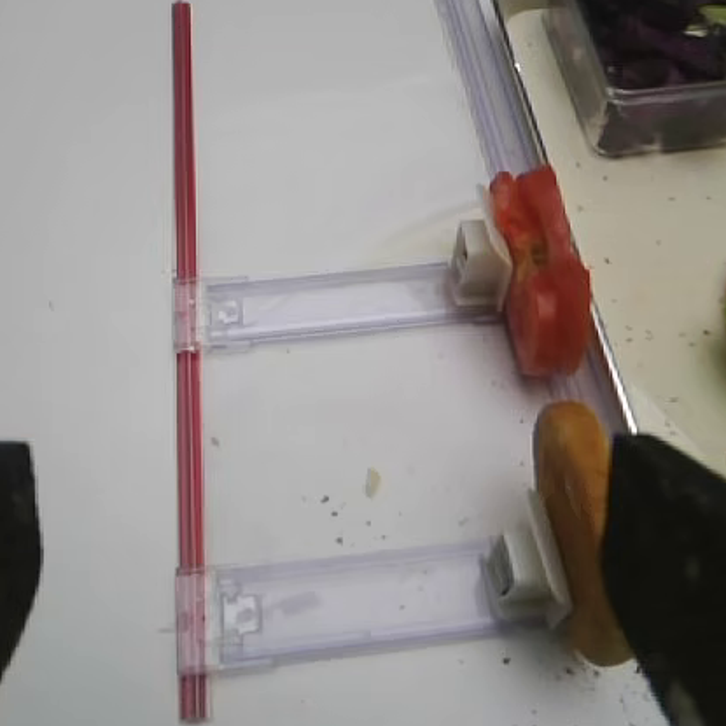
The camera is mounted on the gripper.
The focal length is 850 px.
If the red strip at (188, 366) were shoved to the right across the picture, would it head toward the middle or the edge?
The middle
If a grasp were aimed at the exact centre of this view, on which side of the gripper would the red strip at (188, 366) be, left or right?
Left
